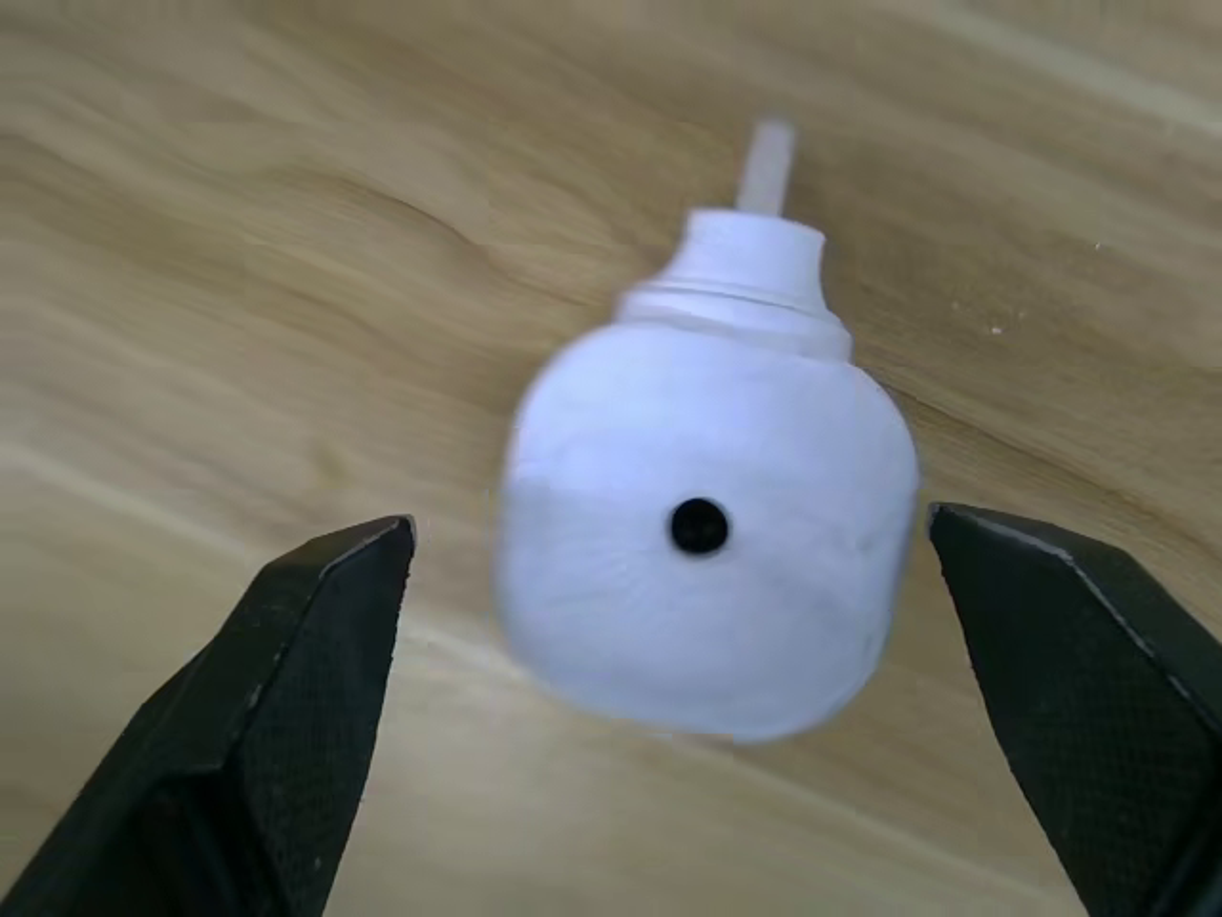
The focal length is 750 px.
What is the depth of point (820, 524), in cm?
9.2
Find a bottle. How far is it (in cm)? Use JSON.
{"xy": [711, 486], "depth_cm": 9.0}
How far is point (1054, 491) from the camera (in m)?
0.135
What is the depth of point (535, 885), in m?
0.153
